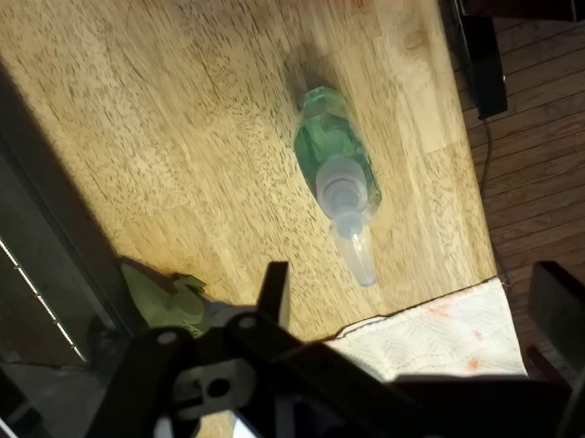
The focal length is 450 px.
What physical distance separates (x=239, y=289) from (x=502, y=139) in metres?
1.086

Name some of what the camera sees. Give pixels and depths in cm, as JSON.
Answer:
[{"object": "paper towel", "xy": [439, 335], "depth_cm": 42.2}, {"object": "liquid soap bottle", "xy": [327, 143], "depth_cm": 24.2}, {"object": "toaster oven", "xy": [1, 163], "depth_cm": 31.4}, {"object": "wooden tabletop", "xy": [189, 146], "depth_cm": 35.9}]

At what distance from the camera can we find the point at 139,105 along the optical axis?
1.141 feet

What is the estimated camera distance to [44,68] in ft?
1.116

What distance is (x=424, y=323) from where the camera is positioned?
0.418 m

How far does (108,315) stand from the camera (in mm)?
373

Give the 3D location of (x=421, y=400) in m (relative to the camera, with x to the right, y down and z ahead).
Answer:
(0.025, 0.036, 0.086)

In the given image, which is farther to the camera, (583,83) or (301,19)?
(583,83)

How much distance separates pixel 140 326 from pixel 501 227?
1.241 m

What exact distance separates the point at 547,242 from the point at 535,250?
0.043 meters

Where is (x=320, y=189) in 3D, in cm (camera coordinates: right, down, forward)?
(1.5, -1.5, 23.0)

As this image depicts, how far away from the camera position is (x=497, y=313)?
41.2cm

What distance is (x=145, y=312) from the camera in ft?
1.239

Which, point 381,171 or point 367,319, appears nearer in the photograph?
point 381,171

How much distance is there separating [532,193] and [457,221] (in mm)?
1097

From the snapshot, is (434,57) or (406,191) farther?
(406,191)

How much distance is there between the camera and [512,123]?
1.215 metres

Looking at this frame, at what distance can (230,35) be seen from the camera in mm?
324
